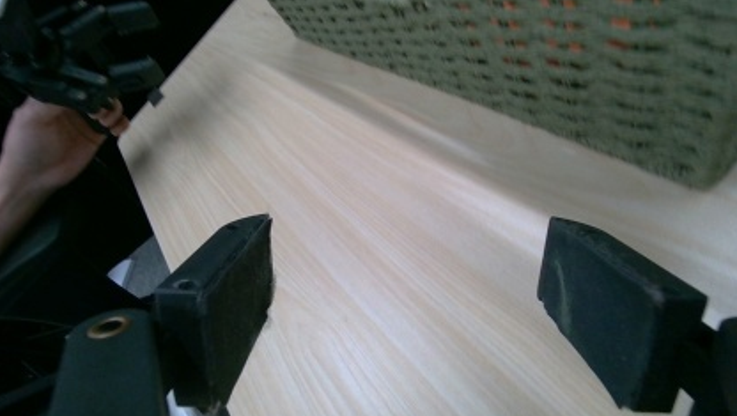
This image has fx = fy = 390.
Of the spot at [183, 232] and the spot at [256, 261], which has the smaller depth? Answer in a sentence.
The nearer one is the spot at [256, 261].
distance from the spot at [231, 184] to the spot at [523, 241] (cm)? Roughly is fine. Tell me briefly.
Roughly 26 centimetres in a straight line.
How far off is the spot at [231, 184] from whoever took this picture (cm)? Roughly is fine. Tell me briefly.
About 35 centimetres from the camera.
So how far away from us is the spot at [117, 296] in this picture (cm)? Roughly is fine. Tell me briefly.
Estimated at 52 centimetres.
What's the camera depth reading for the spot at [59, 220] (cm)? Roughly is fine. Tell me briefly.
Roughly 42 centimetres from the viewpoint.
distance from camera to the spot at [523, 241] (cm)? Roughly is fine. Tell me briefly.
19 centimetres from the camera.
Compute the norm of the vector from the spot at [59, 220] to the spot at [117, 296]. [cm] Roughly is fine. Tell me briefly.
roughly 14 centimetres
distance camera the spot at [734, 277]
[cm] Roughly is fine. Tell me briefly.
15 centimetres, roughly.
